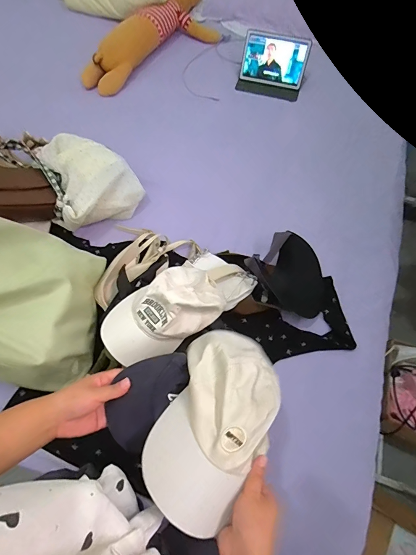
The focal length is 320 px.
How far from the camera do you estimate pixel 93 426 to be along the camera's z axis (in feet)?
1.482

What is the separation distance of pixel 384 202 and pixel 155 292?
78.9 centimetres

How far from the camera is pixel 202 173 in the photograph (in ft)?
3.496

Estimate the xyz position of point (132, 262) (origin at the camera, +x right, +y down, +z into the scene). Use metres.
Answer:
(-0.200, -0.040, 0.849)

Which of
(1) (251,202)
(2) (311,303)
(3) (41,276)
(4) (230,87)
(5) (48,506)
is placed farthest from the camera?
(4) (230,87)

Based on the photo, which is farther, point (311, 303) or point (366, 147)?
point (366, 147)

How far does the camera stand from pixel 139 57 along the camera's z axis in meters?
1.240

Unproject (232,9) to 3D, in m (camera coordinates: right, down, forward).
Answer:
(0.104, -1.156, 1.389)

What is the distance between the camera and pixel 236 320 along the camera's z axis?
83.0 cm

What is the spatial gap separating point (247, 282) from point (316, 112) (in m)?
0.796

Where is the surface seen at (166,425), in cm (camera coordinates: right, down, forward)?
(-5.5, 19.6, 42.7)

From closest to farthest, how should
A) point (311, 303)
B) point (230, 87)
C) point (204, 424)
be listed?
point (204, 424)
point (311, 303)
point (230, 87)

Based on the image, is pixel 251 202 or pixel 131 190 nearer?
pixel 131 190

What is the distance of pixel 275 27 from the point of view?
1.371 m

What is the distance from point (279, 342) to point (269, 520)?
48.3 cm

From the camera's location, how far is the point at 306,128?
1.181 m

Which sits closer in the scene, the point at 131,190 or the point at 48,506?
the point at 48,506

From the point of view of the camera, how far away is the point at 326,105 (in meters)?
1.192

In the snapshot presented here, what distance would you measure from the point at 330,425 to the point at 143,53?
141.1cm

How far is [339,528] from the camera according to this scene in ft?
2.217

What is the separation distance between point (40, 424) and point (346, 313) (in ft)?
2.428

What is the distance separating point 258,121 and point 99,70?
0.621 meters

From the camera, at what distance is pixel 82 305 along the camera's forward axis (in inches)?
29.35
